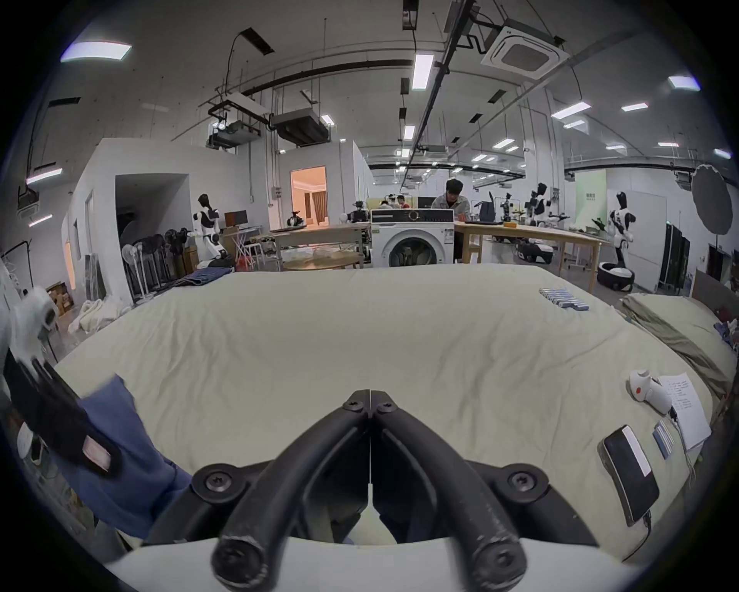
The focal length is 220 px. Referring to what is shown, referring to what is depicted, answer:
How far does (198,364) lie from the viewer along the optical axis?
1.206 ft

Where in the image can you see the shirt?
(119, 439)

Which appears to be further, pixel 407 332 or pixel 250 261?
pixel 250 261

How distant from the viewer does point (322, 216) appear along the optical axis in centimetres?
642.9

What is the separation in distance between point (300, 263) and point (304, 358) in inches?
64.65

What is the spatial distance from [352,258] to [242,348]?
5.316ft

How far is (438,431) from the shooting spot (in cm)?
24.7

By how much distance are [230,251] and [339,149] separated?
4.134 metres

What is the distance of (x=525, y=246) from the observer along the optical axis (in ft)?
11.228

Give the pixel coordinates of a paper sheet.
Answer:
[683,409]

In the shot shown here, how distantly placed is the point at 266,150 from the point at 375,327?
6761 mm

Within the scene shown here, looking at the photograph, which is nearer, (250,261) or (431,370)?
(431,370)

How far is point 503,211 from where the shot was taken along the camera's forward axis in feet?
18.096

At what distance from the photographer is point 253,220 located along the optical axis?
18.006 ft

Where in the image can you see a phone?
[629, 477]

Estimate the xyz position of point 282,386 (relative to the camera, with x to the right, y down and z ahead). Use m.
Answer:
(-0.149, 0.154, 0.334)

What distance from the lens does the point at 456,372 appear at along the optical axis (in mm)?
347

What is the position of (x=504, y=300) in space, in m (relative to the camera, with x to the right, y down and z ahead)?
(0.414, 0.014, 0.592)

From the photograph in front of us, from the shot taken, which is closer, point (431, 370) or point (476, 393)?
point (476, 393)

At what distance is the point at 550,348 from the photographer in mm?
357
